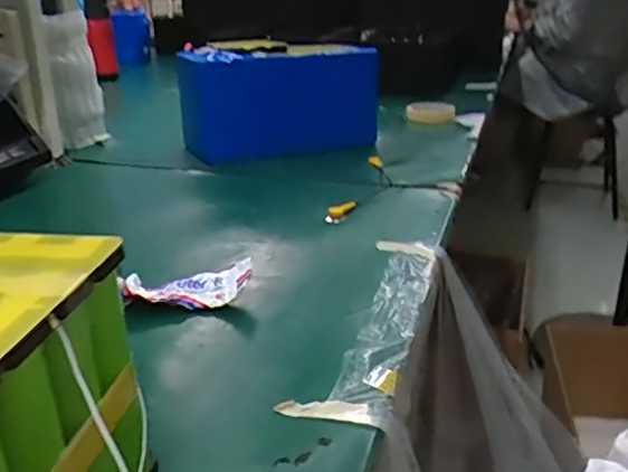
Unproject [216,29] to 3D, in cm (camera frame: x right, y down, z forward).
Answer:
(-24.2, -51.0, 156.5)

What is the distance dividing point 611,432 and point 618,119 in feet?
3.61

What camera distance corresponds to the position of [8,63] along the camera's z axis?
767 millimetres

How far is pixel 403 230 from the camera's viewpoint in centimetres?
64.9

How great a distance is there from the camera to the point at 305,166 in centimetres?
83.1

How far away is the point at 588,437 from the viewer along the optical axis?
138.0 cm

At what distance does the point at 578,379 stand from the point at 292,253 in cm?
97.1

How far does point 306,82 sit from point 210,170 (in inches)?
6.68

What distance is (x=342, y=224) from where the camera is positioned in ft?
2.24

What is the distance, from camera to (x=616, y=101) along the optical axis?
1936mm

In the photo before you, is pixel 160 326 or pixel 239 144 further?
pixel 239 144

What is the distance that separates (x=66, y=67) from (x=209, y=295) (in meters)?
0.52

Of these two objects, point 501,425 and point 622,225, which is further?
point 622,225

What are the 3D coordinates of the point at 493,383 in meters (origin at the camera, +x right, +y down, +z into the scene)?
(0.176, 0.145, 0.622)

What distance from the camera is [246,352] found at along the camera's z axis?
48.9cm

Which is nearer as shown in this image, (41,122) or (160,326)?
(160,326)

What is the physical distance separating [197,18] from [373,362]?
1368mm

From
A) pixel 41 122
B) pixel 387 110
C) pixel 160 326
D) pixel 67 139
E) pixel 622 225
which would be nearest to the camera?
pixel 160 326

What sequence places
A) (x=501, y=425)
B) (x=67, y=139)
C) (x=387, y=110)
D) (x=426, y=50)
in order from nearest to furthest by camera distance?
(x=501, y=425)
(x=67, y=139)
(x=387, y=110)
(x=426, y=50)

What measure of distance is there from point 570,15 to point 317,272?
1.11 metres

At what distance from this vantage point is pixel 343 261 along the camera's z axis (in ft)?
1.94

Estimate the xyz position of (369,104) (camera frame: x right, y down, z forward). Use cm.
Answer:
(7.7, -18.2, 87.6)

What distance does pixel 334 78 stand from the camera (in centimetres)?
82.4
